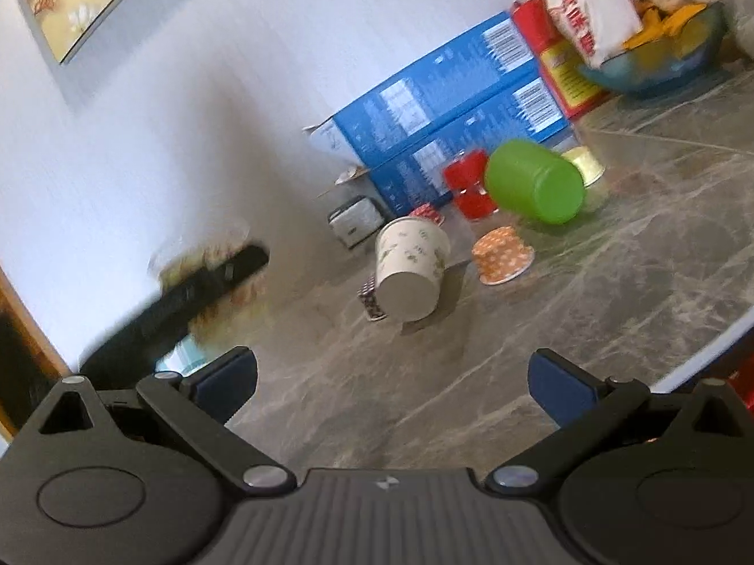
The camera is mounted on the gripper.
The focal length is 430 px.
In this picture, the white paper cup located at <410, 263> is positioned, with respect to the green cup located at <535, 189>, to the left.
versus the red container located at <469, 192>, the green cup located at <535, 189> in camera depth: closer
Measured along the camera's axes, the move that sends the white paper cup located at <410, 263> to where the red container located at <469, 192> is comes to 0.073 m to the right, 0.076 m up and 0.132 m forward.
